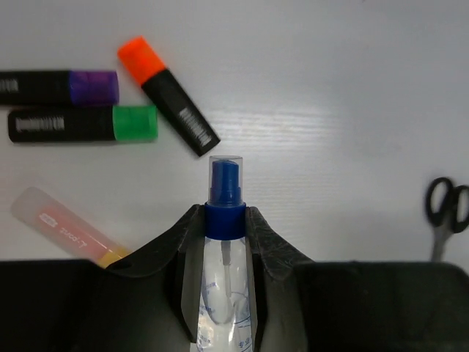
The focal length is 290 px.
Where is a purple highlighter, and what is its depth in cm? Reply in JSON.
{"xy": [57, 88], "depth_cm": 20.6}
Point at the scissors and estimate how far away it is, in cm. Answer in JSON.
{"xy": [445, 223], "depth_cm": 29.1}
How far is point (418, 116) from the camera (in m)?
0.294
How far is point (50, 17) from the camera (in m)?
0.223
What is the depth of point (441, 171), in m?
0.296
